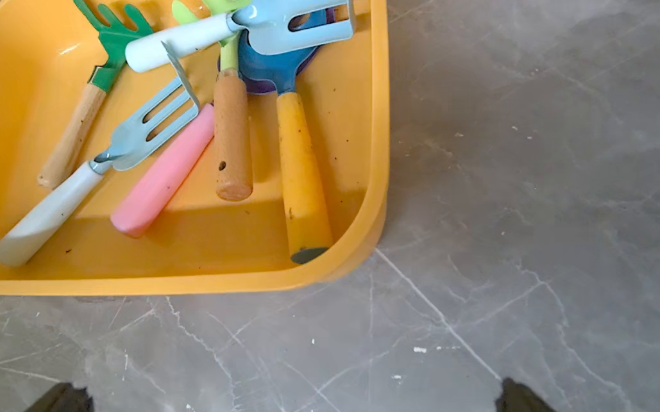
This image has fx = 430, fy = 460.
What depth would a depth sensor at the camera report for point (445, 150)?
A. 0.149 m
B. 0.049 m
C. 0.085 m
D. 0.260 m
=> D. 0.260 m
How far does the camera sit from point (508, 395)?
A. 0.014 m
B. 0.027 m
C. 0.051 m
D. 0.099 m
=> D. 0.099 m
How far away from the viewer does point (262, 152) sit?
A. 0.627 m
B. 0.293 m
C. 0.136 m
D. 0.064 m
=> B. 0.293 m
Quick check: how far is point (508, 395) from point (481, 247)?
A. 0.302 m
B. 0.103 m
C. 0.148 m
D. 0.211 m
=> C. 0.148 m
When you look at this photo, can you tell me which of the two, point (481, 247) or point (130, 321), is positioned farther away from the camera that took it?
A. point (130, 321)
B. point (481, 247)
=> A. point (130, 321)
